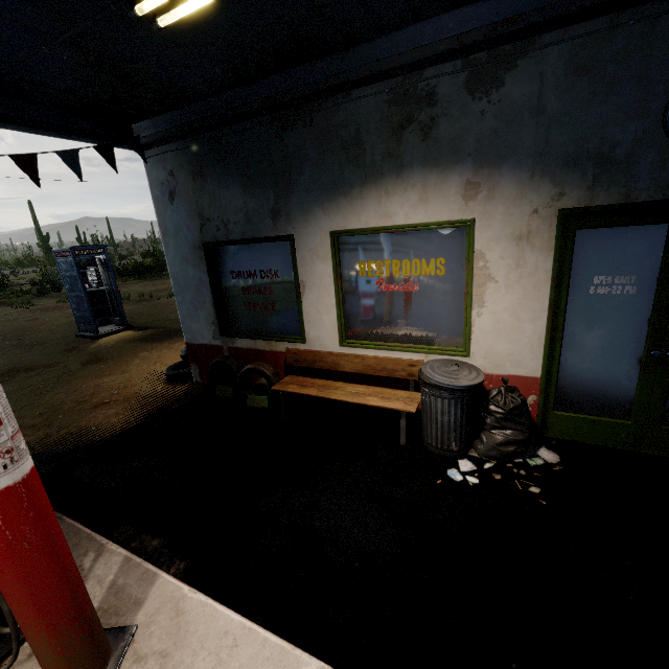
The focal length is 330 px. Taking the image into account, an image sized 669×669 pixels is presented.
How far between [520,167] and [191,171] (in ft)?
14.5

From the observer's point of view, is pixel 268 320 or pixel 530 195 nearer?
pixel 530 195

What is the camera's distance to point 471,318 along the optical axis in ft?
12.7

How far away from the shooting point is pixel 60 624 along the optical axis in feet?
5.66

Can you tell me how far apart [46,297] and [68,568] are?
2505 cm

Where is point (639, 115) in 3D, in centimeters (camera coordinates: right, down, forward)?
(254, -182, 279)

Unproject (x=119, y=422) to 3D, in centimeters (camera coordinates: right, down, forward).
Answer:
(-335, 138, 521)

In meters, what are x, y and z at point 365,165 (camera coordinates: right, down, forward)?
(0.36, -1.96, 3.89)

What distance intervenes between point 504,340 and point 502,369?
360 mm

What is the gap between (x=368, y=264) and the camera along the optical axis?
4293 millimetres

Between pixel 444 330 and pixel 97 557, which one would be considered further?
pixel 444 330

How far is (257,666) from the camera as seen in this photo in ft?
6.31

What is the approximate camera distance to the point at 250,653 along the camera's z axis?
198cm

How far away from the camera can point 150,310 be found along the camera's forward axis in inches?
544

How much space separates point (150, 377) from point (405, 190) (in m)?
6.07

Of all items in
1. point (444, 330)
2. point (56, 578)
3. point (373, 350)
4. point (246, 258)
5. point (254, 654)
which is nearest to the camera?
point (56, 578)

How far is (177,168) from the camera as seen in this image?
5.14m

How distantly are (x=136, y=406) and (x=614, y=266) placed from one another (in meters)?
6.85

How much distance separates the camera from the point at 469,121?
10.9ft

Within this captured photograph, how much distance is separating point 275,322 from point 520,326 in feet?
11.1

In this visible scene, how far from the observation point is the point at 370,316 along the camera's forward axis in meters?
4.50

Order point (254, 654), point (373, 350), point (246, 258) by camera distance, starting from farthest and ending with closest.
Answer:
point (246, 258)
point (373, 350)
point (254, 654)

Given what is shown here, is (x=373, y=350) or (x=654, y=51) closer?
(x=654, y=51)
